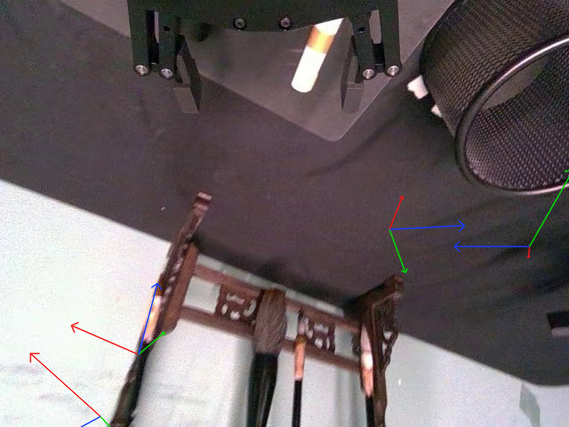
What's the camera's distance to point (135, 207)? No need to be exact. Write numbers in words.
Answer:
fourteen inches
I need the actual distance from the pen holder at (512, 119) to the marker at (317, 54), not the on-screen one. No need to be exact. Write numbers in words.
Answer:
five inches
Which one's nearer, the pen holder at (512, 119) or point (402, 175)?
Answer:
the pen holder at (512, 119)
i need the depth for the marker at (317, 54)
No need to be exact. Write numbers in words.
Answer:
nine inches
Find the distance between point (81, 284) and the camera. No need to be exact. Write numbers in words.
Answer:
thirteen inches
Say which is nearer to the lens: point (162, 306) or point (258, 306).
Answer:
point (162, 306)
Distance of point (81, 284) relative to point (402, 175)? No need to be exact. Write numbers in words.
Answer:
twelve inches
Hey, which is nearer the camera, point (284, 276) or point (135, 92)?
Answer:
point (135, 92)
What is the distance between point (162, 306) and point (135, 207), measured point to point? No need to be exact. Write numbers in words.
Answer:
five inches
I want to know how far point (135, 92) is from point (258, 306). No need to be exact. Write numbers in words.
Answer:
nine inches
